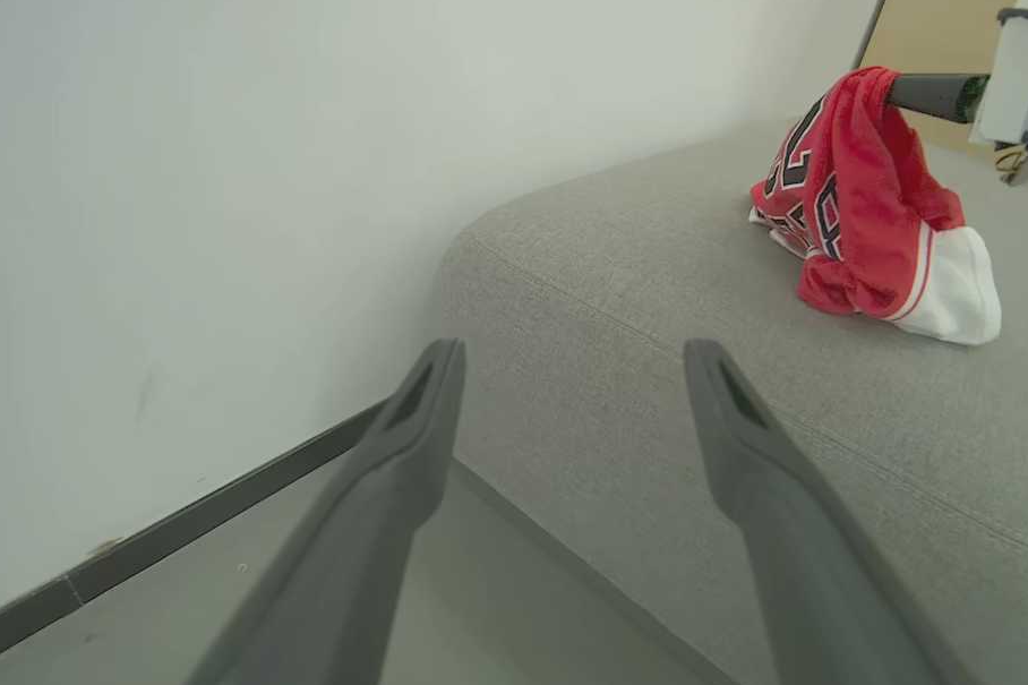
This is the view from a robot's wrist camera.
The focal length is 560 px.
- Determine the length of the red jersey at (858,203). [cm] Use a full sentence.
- From one end to the other, the red jersey at (858,203) is roughly 16.5 centimetres.
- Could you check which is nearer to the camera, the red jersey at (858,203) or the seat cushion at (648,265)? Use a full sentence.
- Looking at the red jersey at (858,203) and the seat cushion at (648,265), the camera sits closer to the red jersey.
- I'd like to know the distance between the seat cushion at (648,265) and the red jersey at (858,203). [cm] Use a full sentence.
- Measured in 3D, the distance from the seat cushion at (648,265) to the red jersey at (858,203) is 15.3 centimetres.
